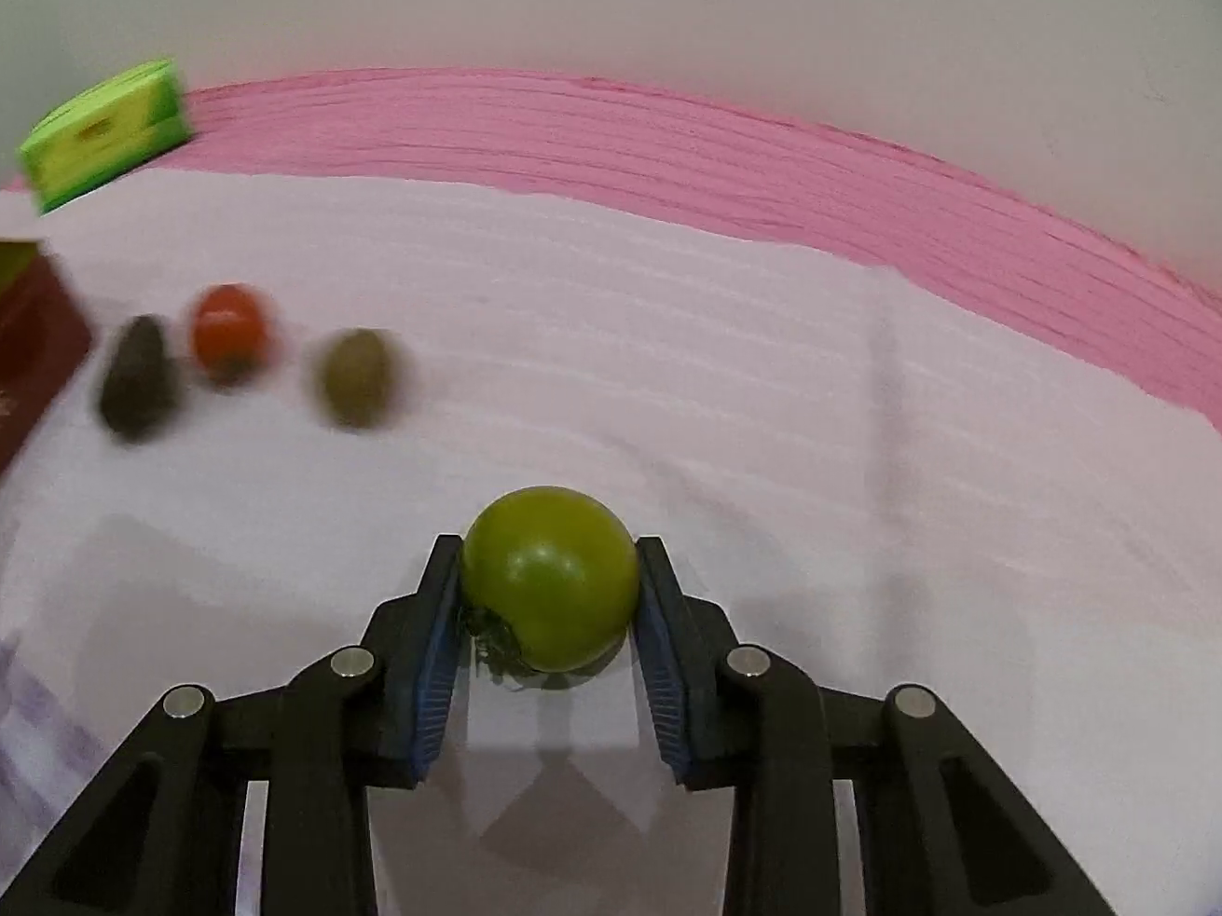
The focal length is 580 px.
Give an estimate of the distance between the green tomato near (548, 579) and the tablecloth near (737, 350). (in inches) 4.3 inches
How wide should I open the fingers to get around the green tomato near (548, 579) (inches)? 1.2 inches
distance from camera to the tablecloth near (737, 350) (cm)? 17.2 centimeters
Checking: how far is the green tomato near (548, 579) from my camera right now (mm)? 91 millimeters
